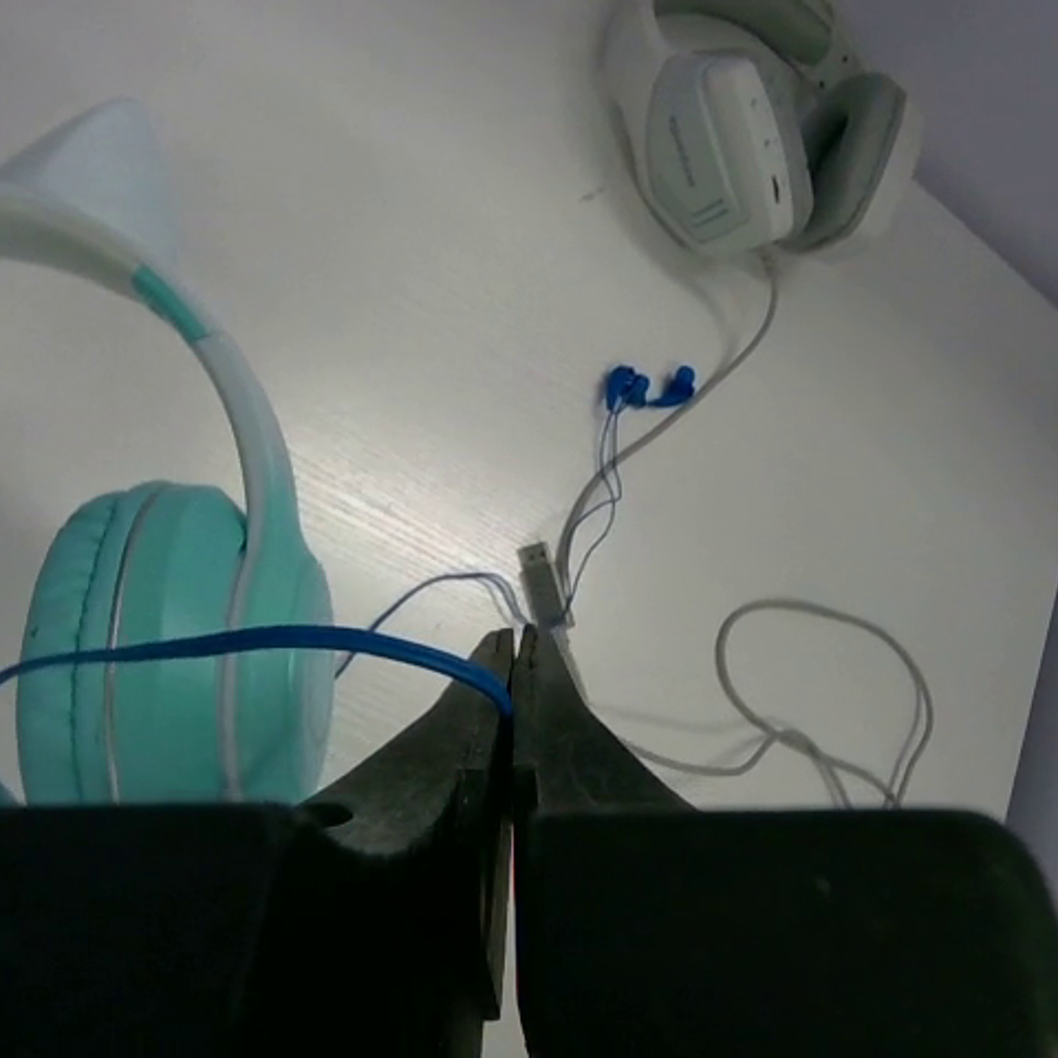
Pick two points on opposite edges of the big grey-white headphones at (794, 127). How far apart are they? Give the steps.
True size ≈ 17.3 cm
Opposite edges: (624, 127), (920, 127)
Size in the image = 920 − 624 = 296 px
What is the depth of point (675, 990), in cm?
2.9
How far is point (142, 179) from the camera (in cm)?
22.1
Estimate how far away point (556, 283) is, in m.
0.488
